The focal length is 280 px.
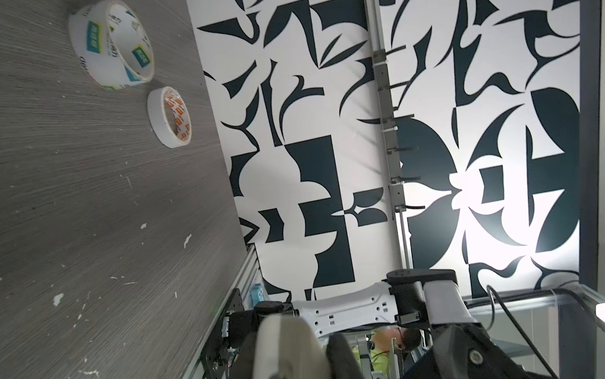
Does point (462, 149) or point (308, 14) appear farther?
point (462, 149)

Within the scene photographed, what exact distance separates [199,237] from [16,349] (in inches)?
12.48

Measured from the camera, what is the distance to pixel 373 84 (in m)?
0.74

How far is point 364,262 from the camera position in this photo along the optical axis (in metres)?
0.84

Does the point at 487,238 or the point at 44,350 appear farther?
the point at 487,238

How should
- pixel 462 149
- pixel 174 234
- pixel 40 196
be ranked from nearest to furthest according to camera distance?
pixel 40 196 < pixel 174 234 < pixel 462 149

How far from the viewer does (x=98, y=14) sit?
298mm

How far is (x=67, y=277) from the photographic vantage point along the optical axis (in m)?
0.25

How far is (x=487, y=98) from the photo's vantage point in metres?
0.74

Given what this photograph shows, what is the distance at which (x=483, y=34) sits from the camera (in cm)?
71.0

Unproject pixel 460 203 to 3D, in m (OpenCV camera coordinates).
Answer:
(0.439, 0.038, 0.789)

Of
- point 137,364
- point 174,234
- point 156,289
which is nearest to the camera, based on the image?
point 137,364

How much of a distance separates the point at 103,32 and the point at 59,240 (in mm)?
212

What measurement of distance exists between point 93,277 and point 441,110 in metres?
0.80

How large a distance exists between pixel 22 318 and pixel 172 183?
0.892 ft

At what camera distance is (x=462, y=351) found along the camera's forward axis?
16.4 centimetres

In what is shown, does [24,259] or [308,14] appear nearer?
[24,259]

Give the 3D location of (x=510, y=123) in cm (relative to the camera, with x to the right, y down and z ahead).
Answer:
(54.3, -16.1, 74.5)

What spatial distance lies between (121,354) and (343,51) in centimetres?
73.1

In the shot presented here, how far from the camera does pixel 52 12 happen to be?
0.28 m

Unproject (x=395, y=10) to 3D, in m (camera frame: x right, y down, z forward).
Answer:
(0.232, -0.419, 0.706)

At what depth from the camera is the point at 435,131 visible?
2.478 ft

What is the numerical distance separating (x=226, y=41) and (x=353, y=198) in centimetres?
53.0
